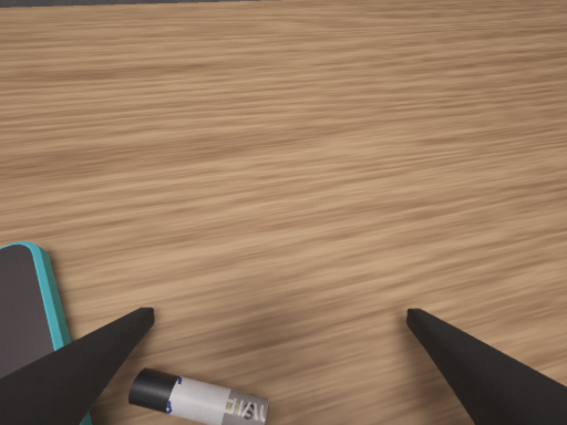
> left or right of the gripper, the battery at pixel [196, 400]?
left
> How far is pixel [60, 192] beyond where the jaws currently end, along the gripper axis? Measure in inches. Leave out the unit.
1.4
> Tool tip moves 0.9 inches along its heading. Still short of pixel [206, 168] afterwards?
yes
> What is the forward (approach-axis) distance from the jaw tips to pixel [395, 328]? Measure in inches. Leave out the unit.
0.3
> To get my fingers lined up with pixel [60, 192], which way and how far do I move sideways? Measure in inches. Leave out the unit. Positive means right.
-4.2
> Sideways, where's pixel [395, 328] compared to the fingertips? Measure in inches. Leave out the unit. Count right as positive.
1.8
